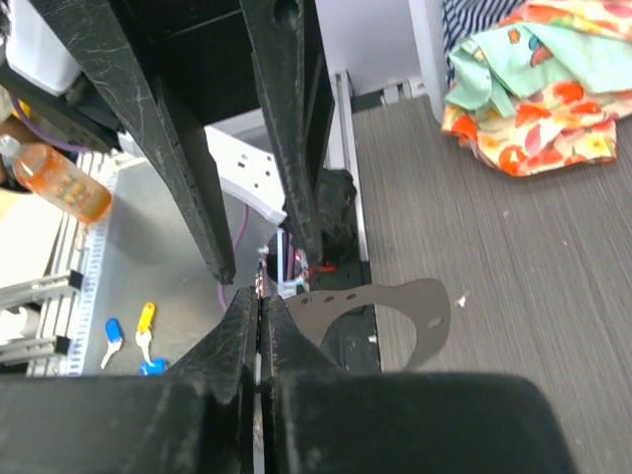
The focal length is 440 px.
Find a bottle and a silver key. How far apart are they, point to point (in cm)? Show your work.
Bottle: pixel (48, 175), depth ~ 70.1 cm
Silver key: pixel (113, 346), depth ~ 67.3 cm
Offset across the image ~ 29.6 cm
Depth offset = 70.1 - 67.3 = 2.8 cm
Straight-line distance = sqrt(offset across the image**2 + depth offset**2) = sqrt(29.6**2 + 2.8**2) = 29.7 cm
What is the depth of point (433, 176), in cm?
57.6
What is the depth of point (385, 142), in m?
0.631
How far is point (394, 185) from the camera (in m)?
0.595
